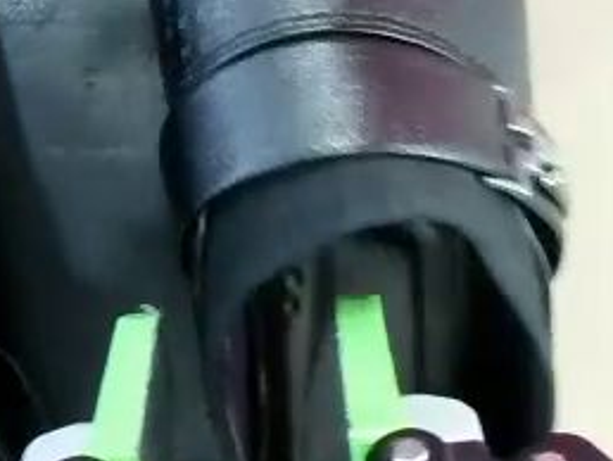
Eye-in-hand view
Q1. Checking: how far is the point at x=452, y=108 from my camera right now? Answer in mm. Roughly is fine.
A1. 120 mm, roughly.

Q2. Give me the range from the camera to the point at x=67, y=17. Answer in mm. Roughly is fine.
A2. I'd estimate 212 mm.

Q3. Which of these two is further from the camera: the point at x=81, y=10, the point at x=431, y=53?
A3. Looks like the point at x=81, y=10.

